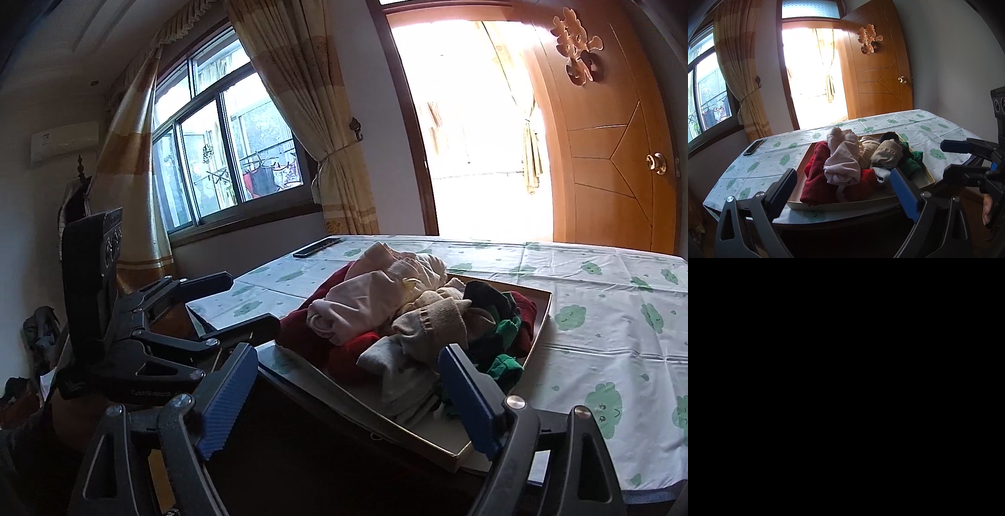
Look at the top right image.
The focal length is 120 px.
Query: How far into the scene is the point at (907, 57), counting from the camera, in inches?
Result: 28.0
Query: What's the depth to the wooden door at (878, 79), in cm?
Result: 104.2
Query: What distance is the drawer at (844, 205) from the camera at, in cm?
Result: 18.9
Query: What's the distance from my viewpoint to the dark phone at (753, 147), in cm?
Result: 54.6
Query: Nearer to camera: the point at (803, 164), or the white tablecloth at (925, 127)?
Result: point at (803, 164)
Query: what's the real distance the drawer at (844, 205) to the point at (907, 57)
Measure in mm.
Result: 1032
